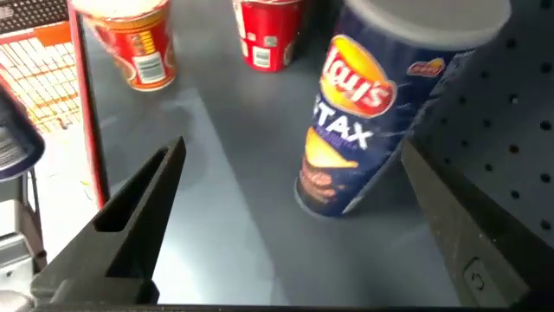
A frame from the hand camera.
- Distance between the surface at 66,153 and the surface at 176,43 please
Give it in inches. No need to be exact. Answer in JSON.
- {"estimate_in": 44}
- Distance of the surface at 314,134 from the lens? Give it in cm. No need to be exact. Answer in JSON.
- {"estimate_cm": 21}
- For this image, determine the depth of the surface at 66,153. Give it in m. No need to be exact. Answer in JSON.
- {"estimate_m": 1.21}
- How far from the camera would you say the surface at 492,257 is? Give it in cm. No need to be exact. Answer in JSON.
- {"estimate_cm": 7}
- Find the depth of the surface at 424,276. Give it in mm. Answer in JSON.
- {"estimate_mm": 258}
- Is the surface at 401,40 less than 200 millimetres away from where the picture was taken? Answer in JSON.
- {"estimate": true}
